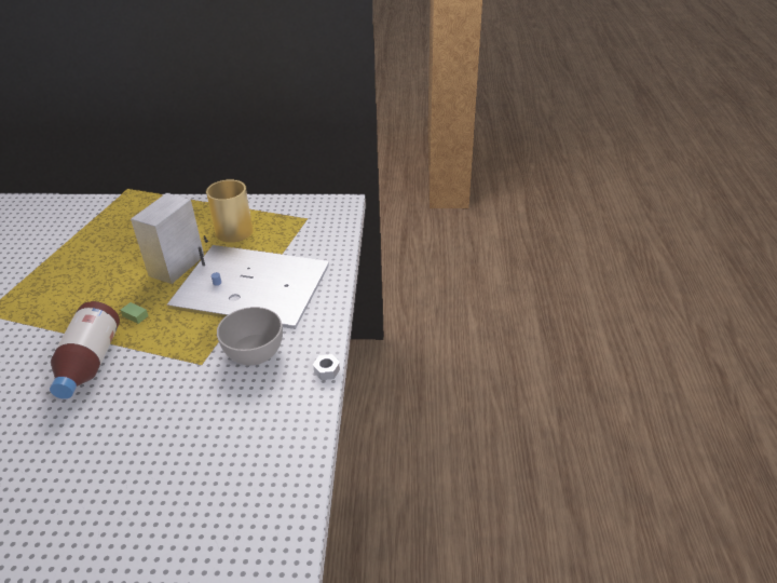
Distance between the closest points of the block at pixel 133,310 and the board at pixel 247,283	3.2 cm
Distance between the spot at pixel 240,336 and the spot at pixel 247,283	12.9 cm
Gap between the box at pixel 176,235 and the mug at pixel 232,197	5.0 cm
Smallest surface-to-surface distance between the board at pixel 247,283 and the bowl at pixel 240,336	2.3 cm
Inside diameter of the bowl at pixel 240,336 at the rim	8.8 cm
